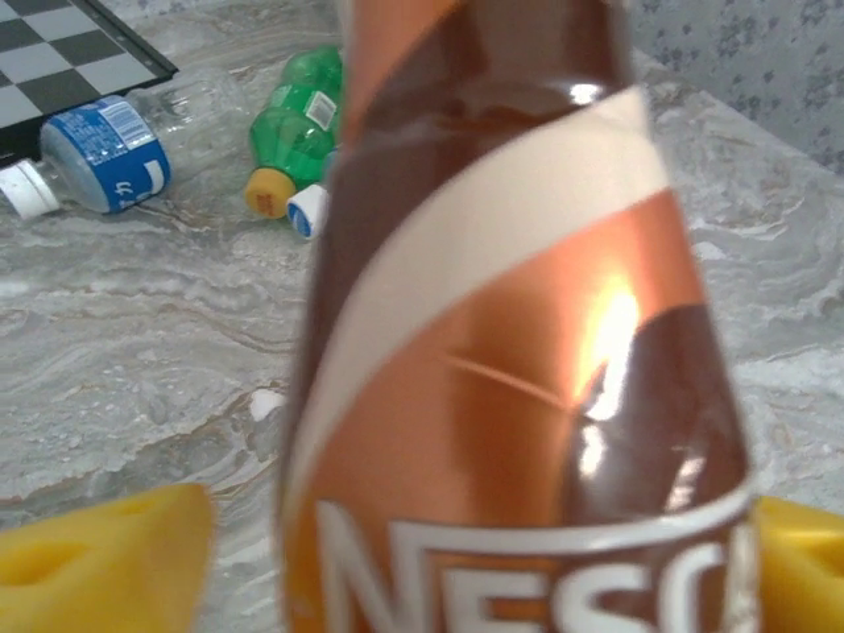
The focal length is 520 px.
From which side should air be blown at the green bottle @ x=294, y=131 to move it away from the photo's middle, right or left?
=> Right
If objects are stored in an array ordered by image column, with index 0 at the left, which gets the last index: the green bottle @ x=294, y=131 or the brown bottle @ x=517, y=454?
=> The brown bottle
